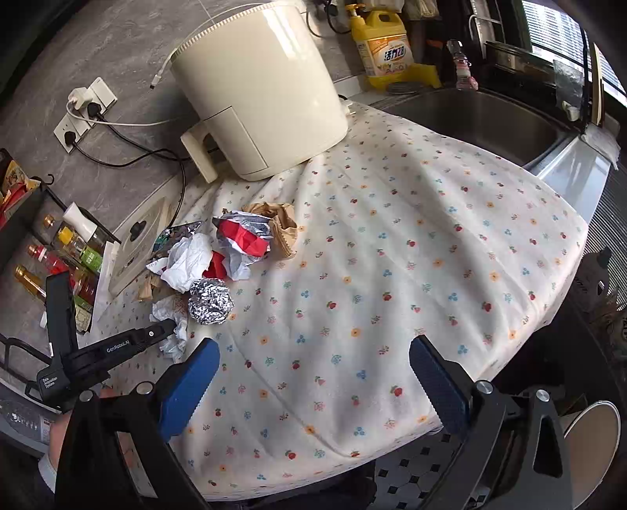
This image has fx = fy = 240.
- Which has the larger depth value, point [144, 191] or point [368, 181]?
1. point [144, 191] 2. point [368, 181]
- 1.
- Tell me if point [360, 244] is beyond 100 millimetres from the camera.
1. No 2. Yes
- 2.
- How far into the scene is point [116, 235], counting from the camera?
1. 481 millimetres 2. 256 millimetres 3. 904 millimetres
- 1.
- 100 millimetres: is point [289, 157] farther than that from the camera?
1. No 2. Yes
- 2.
